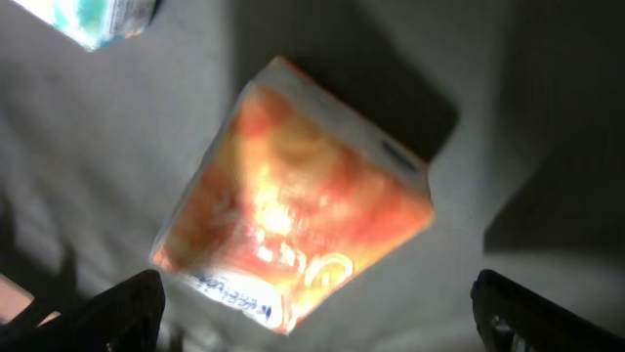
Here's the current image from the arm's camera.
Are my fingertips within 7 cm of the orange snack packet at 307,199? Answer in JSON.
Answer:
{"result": true}
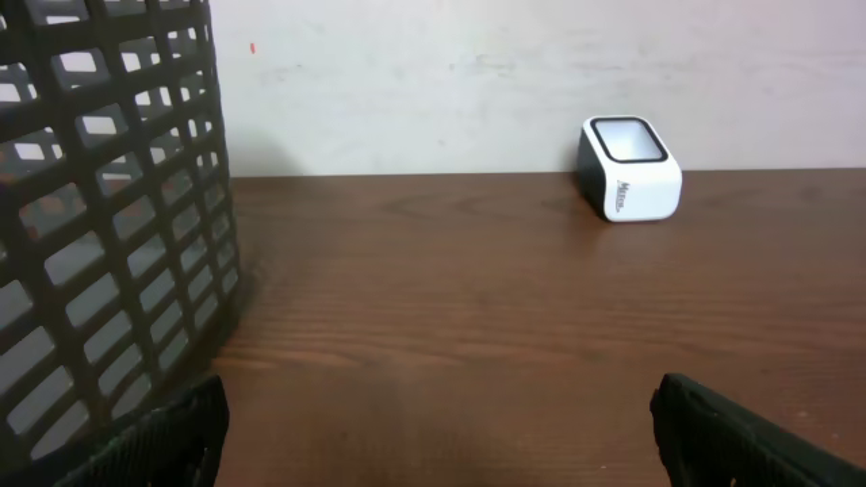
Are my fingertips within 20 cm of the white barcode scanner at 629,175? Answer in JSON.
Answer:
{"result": false}
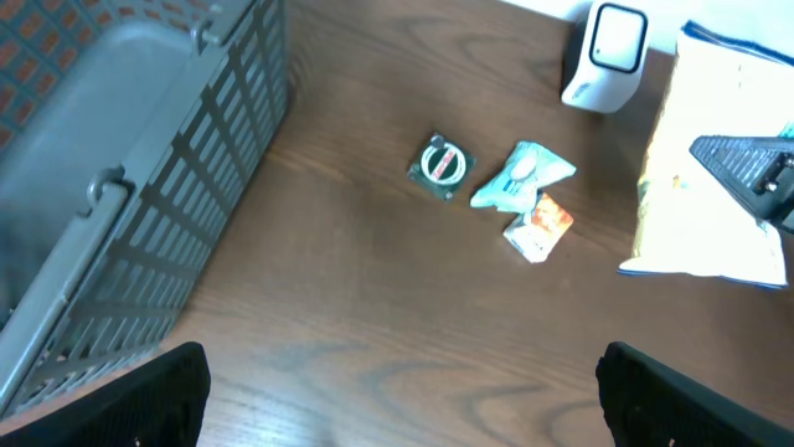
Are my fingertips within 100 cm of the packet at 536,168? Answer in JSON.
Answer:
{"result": true}
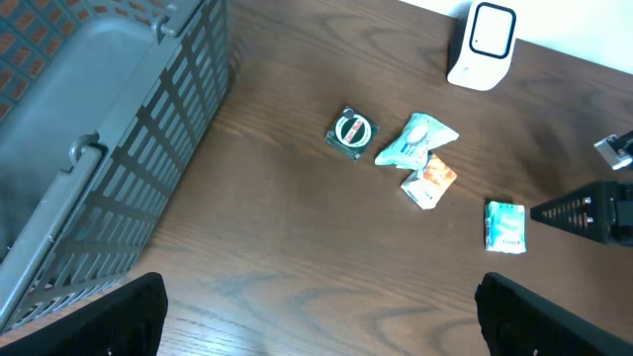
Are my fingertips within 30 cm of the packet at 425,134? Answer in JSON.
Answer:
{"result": false}
